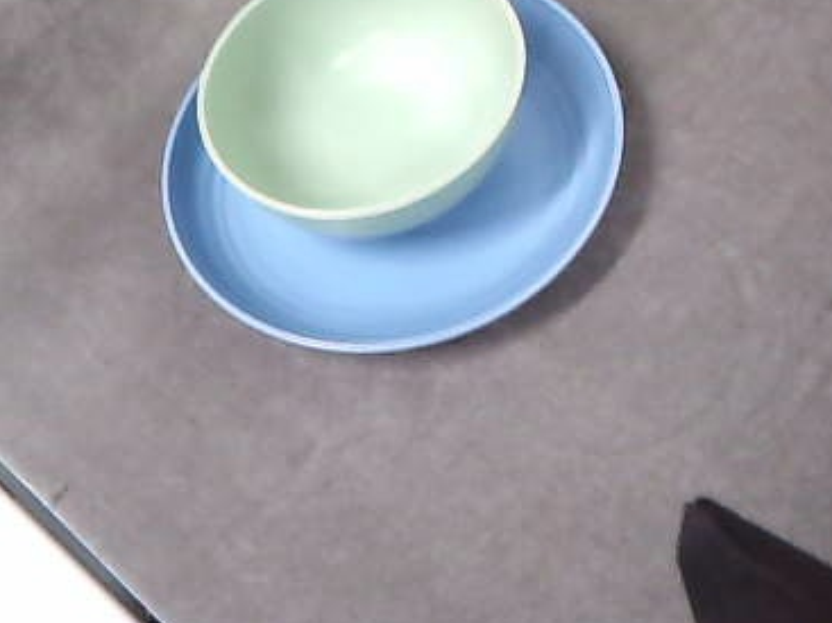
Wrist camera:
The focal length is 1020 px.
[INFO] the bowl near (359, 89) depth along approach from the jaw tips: 36.6 centimeters
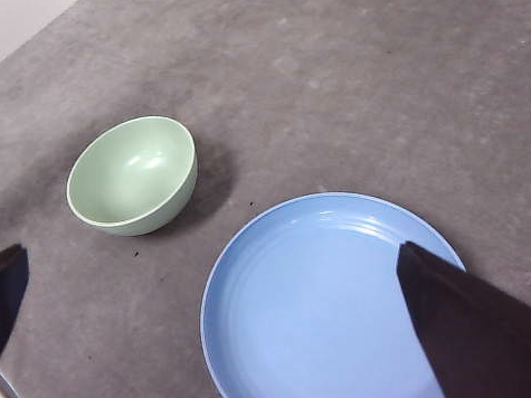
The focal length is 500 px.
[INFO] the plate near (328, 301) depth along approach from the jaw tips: 22.1 centimeters
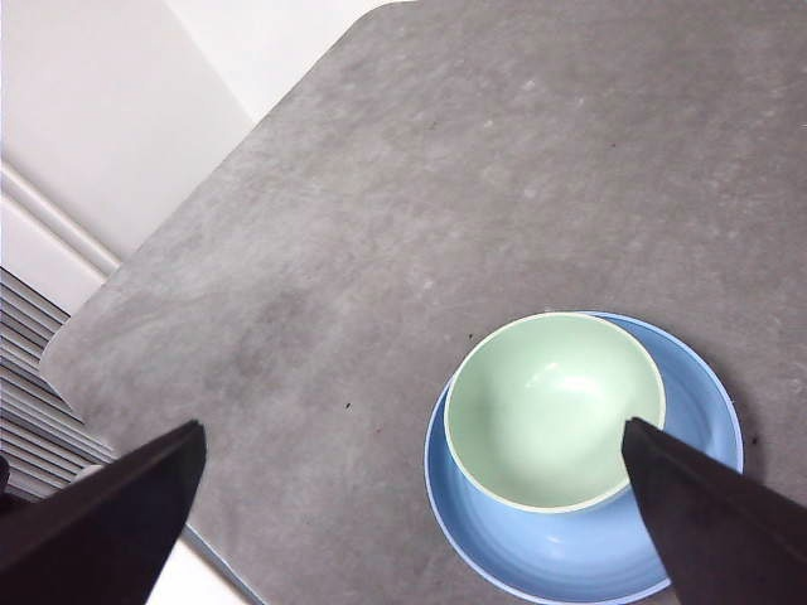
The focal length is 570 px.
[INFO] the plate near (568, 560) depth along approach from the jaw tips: 16.5 centimeters
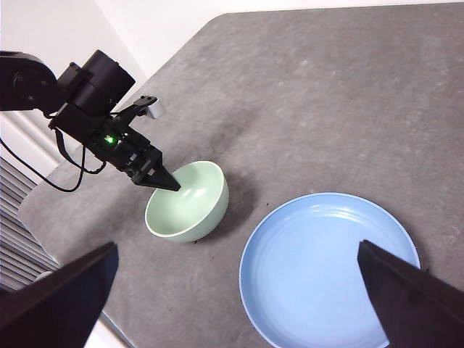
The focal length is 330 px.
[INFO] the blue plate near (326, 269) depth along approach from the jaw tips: 21.8 centimeters
